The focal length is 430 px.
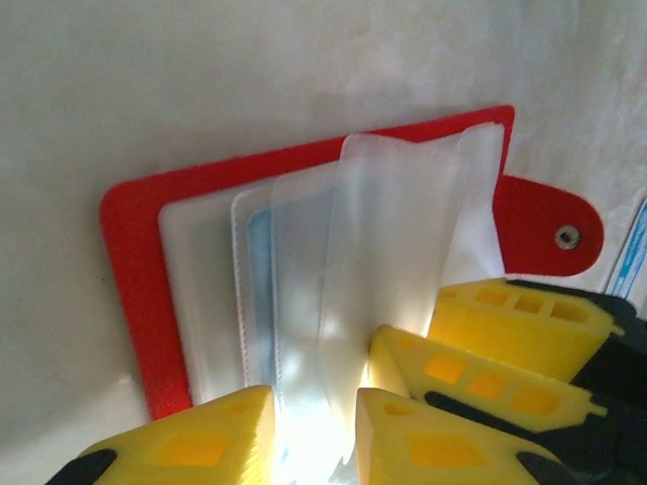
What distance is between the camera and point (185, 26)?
8.2 centimetres

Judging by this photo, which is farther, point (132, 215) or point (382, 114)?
point (382, 114)

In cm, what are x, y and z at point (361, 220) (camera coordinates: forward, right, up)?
(11.9, 1.1, 0.6)

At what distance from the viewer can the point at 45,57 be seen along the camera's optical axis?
0.069 m

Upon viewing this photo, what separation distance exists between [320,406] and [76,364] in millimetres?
68

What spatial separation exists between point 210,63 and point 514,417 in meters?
0.103

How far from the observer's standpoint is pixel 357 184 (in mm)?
115

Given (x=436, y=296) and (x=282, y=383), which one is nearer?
(x=282, y=383)

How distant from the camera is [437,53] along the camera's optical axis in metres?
0.136

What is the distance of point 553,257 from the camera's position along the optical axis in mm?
181

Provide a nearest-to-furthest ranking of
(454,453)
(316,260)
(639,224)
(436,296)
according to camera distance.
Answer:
(454,453) → (316,260) → (436,296) → (639,224)

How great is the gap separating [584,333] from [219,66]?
0.124m

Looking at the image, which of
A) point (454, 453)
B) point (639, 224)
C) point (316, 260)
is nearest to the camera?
point (454, 453)

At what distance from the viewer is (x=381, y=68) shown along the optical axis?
121 mm

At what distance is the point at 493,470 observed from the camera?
0.193 feet

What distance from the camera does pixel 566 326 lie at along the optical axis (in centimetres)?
13.1

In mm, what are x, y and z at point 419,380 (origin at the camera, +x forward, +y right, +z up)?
(111, 25, -36)

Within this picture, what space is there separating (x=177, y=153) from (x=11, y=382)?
0.055m

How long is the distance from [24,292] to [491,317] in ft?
0.424

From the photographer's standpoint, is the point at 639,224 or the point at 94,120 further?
the point at 639,224

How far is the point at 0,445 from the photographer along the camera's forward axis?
3.12 inches

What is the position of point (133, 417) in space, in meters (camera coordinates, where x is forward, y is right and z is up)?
(0.097, -0.045, -0.041)
